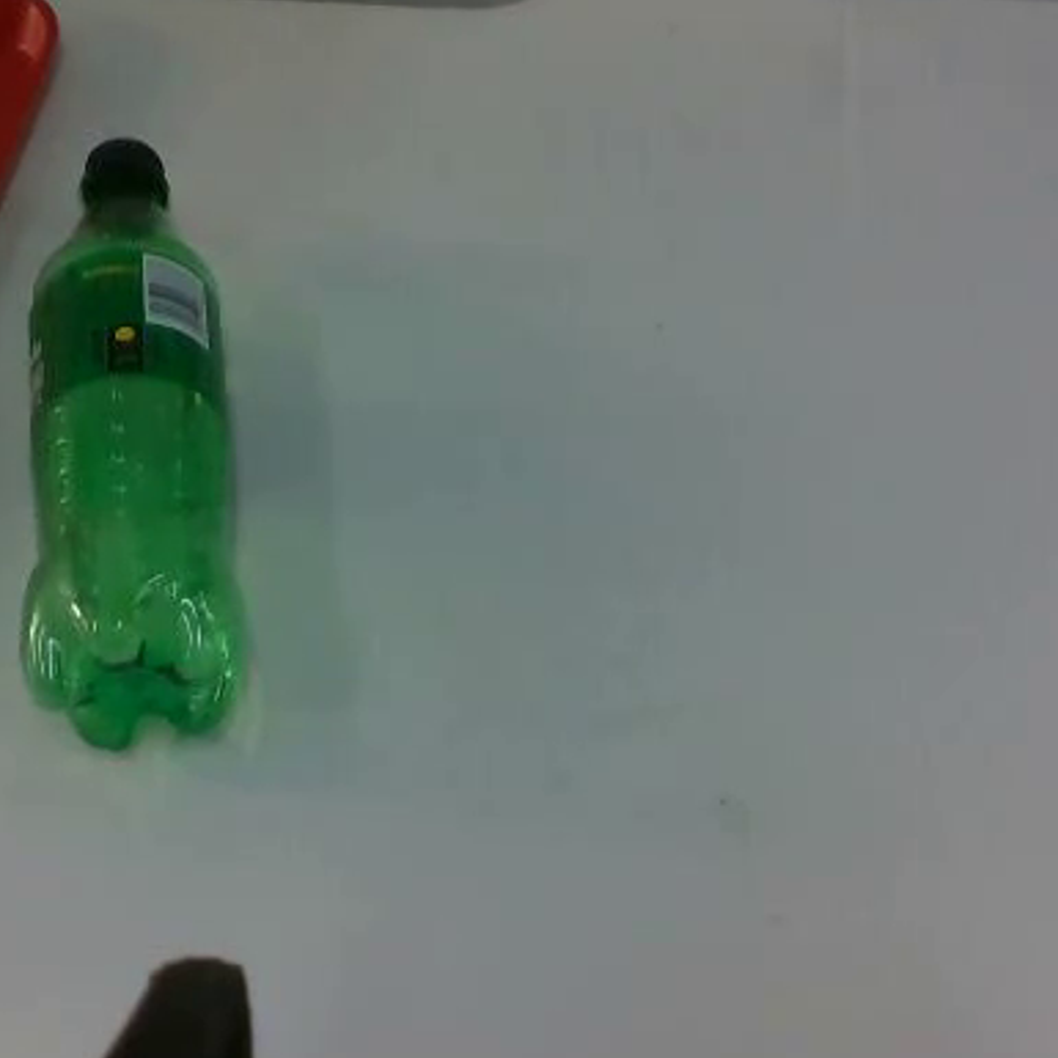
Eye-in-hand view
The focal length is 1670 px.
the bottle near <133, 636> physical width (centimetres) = 5.8
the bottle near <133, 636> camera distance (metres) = 0.464
